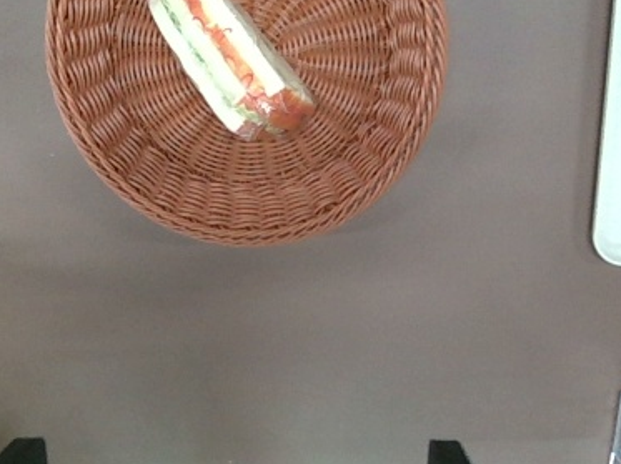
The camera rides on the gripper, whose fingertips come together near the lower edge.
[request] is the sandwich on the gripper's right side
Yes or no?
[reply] no
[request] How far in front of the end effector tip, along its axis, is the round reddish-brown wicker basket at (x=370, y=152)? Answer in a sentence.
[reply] Along where the gripper points, the separation between its tips and the round reddish-brown wicker basket is 14.6 inches.
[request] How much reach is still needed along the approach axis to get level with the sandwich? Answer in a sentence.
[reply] The remaining forward travel before the fingers are even with the sandwich is 11.3 inches.
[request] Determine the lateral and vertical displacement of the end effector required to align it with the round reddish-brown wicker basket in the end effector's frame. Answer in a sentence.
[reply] Depth aside, aligning with the round reddish-brown wicker basket needs a move of 3.1 inches to the right and 2.6 inches up.
